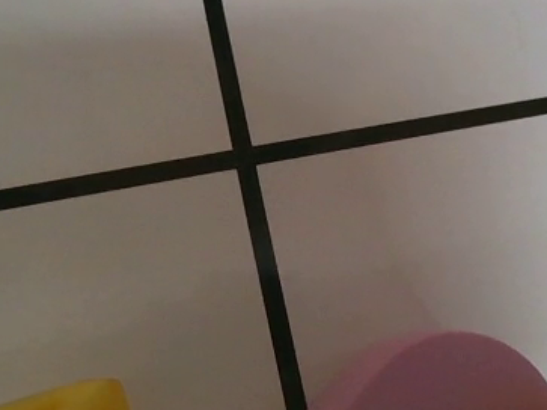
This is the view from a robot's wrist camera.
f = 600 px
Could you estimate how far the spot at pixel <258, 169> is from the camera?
approximately 121 millimetres

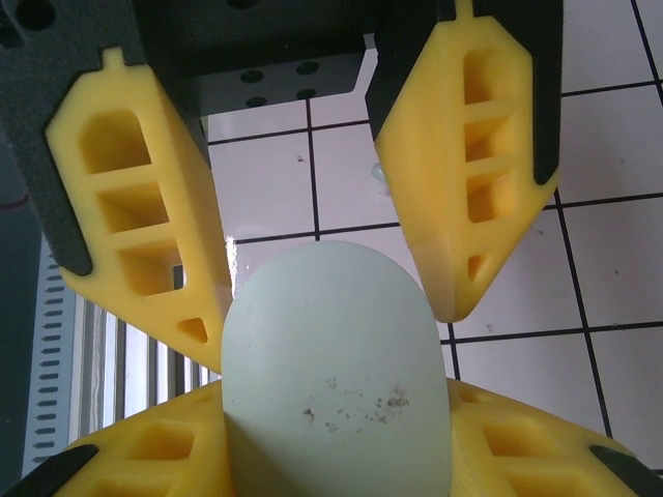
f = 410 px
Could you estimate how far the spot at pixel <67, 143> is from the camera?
approximately 70 millimetres

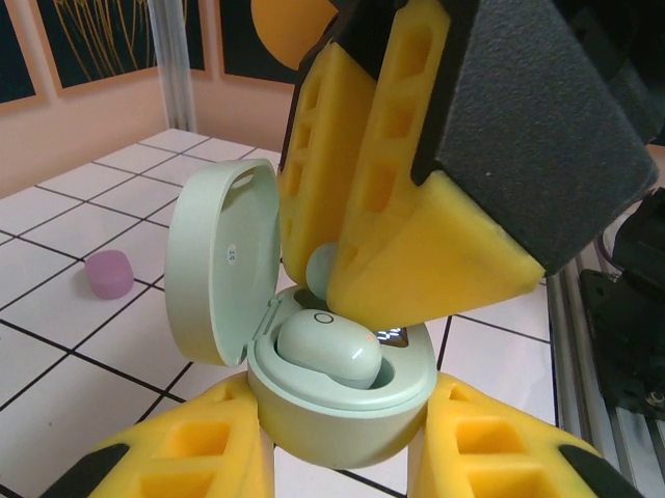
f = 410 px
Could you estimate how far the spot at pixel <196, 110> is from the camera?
approximately 842 millimetres

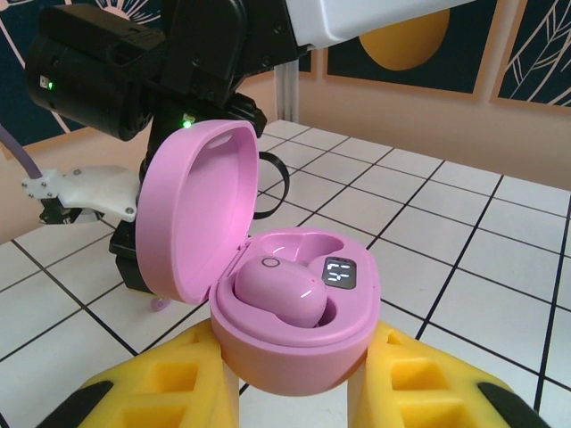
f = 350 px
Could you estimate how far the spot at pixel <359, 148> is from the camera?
approximately 714 millimetres

